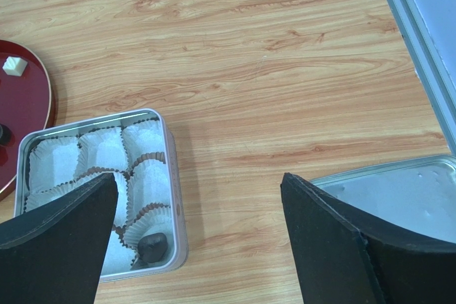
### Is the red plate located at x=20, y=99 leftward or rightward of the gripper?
left

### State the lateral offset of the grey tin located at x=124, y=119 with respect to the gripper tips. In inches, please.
left by 4

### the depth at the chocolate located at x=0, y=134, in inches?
18

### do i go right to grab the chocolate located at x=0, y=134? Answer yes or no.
no

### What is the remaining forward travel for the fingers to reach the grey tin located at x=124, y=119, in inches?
8

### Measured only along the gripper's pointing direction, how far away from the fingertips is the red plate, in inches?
11

